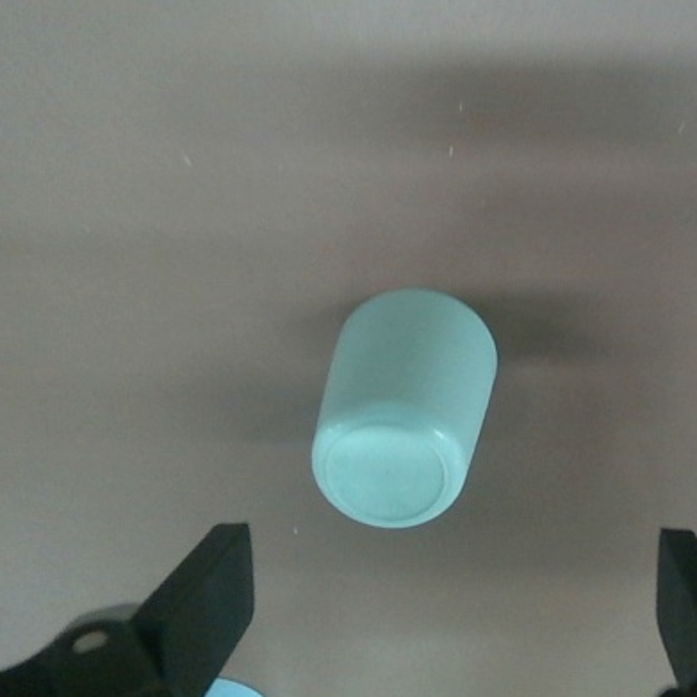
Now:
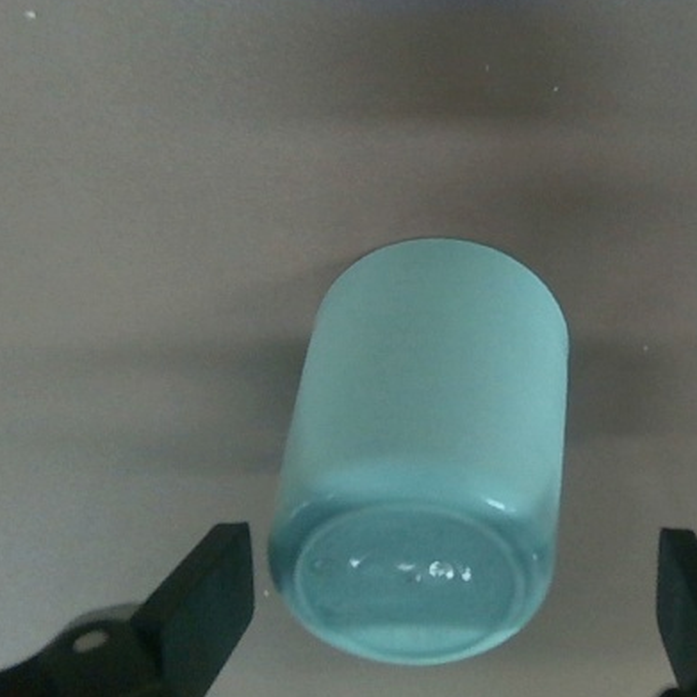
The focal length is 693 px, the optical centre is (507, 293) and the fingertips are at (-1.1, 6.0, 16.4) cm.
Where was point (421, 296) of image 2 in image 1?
[404, 324]
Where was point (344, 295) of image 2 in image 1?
[356, 322]
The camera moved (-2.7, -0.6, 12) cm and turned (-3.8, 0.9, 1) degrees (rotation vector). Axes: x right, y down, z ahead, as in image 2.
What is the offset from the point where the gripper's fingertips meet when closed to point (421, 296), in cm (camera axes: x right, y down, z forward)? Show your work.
In image 1: (404, 324)
Lens distortion: small
With the camera's turn undone = (404, 324) rotated by (3.8, -0.9, -1) degrees = (393, 280)
Shift in x = 393 − 421 = -28 px
Pixels from centre = 393 − 507 = -114 px
Depth = (focal length × move right − pixels from centre × move ahead) / shift = (693 × (-2.7) − (-114) × 12) / (-28) = (-1871.1 − (-1368)) / (-28) = -503.1 / (-28) = 18.0 cm
Right of the camera = (x − centre x) × depth / focal length = (421 − 507) × 18.0 / 693 = -2.2 cm
Down from the camera = (y − centre y) × depth / focal length = (296 − 293) × 18.0 / 693 = 0.1 cm
Offset = (right, down, depth) − fingertips = (-2.2, 0.1, 18.0) − (-1.1, 6.0, 16.4) = (-1.1, -5.9, 1.6) cm
Between the fingers? no
